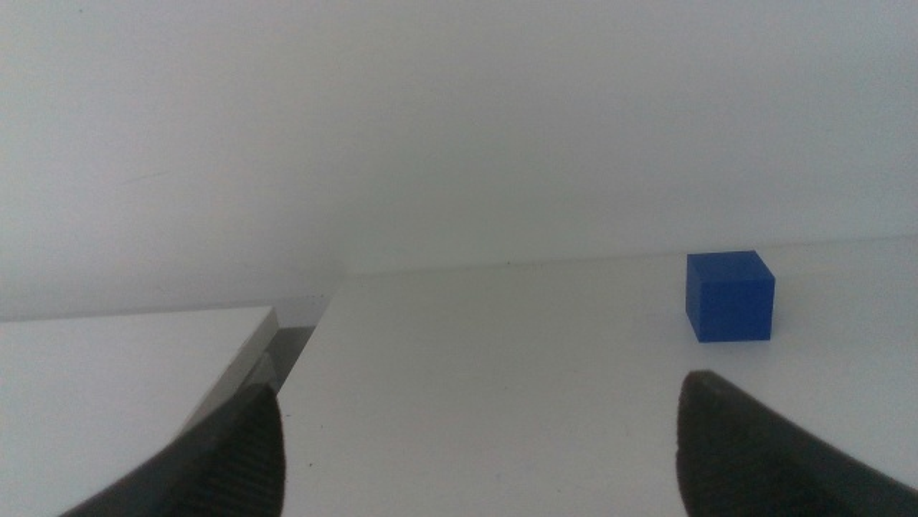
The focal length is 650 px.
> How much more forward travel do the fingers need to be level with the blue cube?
Approx. 33 centimetres.
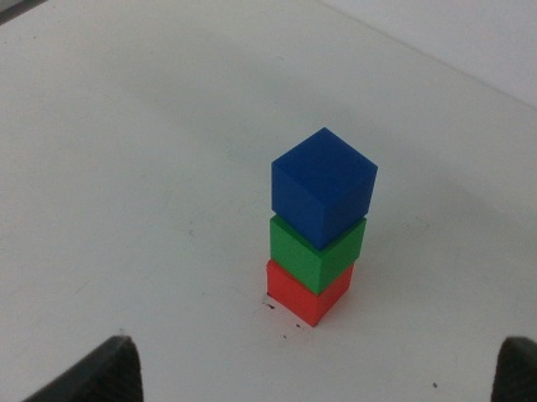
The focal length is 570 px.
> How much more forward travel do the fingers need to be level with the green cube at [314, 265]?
Approx. 26 centimetres.
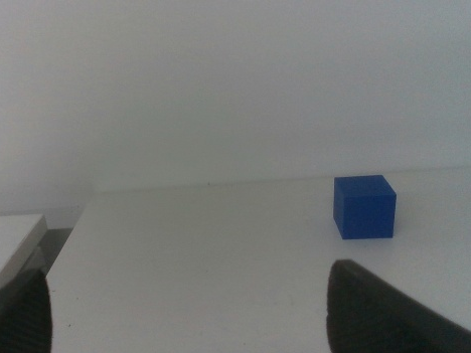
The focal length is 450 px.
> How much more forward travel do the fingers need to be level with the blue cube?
Approx. 33 centimetres.
